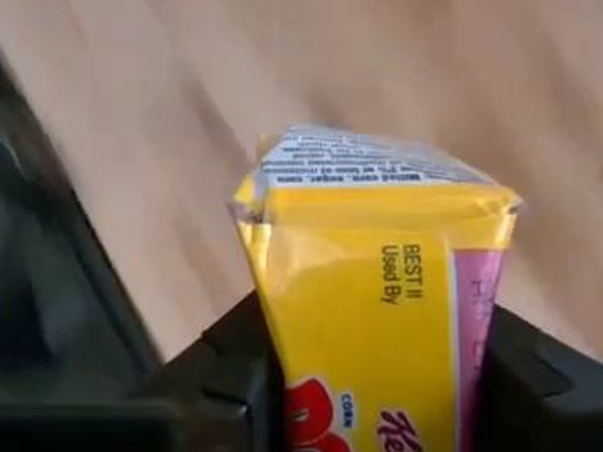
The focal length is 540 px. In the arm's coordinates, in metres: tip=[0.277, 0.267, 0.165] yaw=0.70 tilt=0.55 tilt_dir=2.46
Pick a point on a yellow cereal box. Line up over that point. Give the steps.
Yellow cereal box: at (376, 221)
Where the gripper would land: (364, 287)
Error right in the picture ≈ 0.003 m
Error up in the picture ≈ 0.008 m
Picture right, in the arm's axes = (cos(yaw), sin(yaw)) = (cos(0.70), sin(0.70)) = (0.765, 0.644)
Picture up, in the arm's axes = (-sin(yaw), cos(yaw)) = (-0.644, 0.765)
Move = error right × picture right + error up × picture up = 0.003 × (0.765, 0.644) + 0.008 × (-0.644, 0.765) = (-0.003, 0.008) m
New position = tip + move = (0.277, 0.267) + (-0.003, 0.008) = (0.274, 0.275) m
Length of the move = √((-0.003)² + 0.008²) = 0.009 m
Lined up before the move (within 0.02 m)? 0.009 < 0.02, so yes
